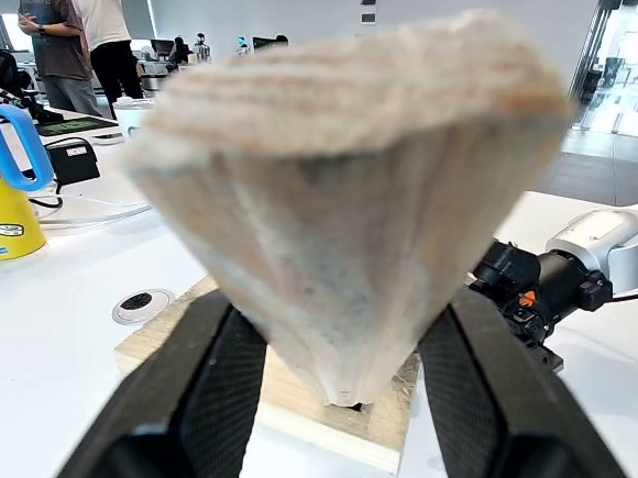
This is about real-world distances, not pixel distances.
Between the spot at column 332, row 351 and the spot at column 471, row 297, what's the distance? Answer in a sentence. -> distance from the spot at column 332, row 351 to the spot at column 471, row 297 is roughly 3.3 centimetres
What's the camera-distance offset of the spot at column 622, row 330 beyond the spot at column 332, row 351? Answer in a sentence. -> Measured from the camera, the spot at column 622, row 330 sits behind the spot at column 332, row 351 by 23.4 centimetres.
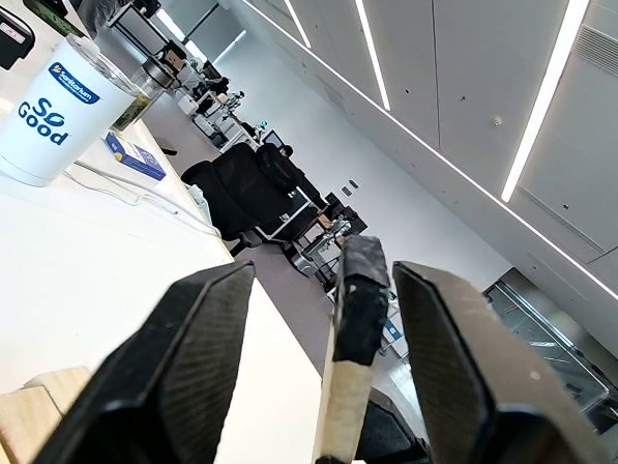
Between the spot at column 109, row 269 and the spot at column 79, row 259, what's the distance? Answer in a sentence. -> distance from the spot at column 109, row 269 to the spot at column 79, row 259 is roughly 3.5 centimetres
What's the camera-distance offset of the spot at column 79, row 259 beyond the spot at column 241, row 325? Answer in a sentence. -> Measured from the camera, the spot at column 79, row 259 sits behind the spot at column 241, row 325 by 27.2 centimetres.
